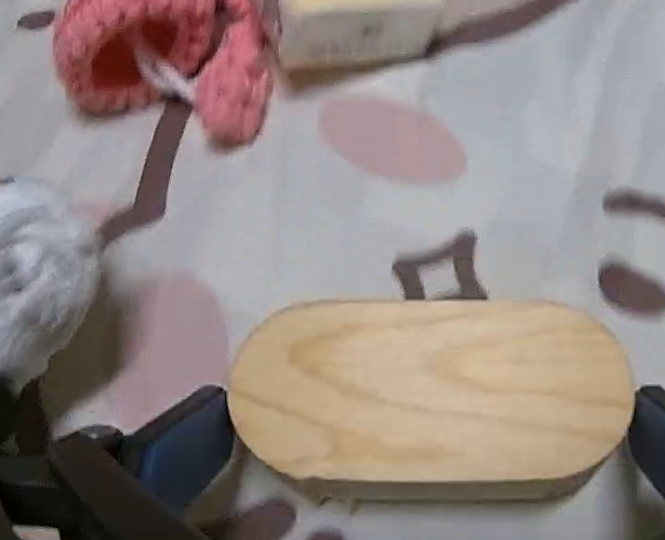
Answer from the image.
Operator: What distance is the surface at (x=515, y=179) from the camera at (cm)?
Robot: Approximately 19.6 centimetres.
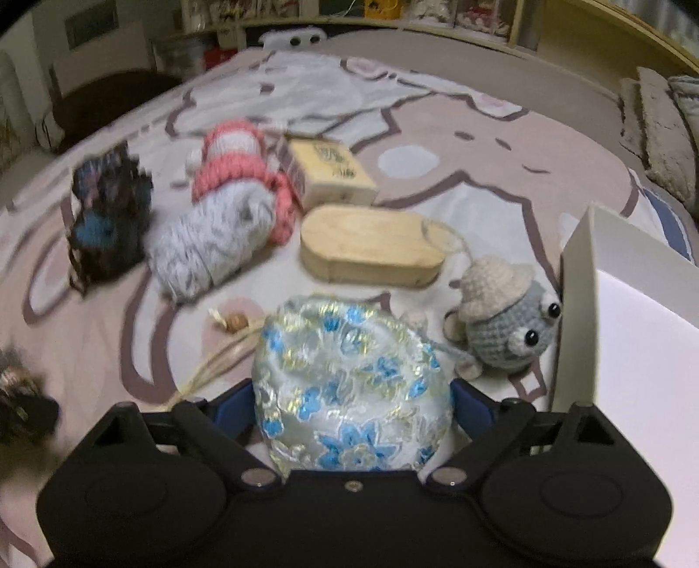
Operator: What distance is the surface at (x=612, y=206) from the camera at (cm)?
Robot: Approximately 25.3 centimetres.
